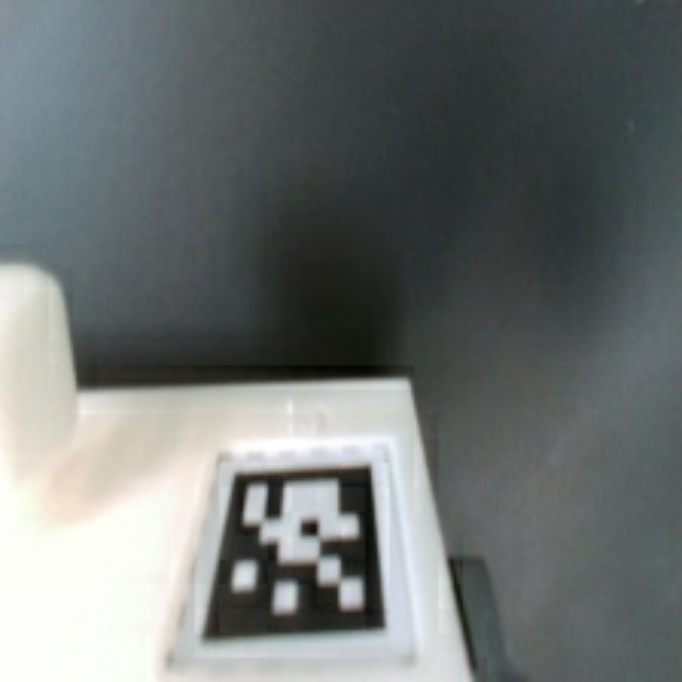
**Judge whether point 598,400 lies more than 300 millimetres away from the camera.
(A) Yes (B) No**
B

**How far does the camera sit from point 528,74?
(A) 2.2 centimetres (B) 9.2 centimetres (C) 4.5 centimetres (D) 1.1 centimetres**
B

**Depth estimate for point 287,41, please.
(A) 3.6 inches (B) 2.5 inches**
A

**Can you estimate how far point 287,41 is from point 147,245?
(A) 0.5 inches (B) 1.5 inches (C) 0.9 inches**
B

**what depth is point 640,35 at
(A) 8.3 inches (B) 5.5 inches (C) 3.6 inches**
C

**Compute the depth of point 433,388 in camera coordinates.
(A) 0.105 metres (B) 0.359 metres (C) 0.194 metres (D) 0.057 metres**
A

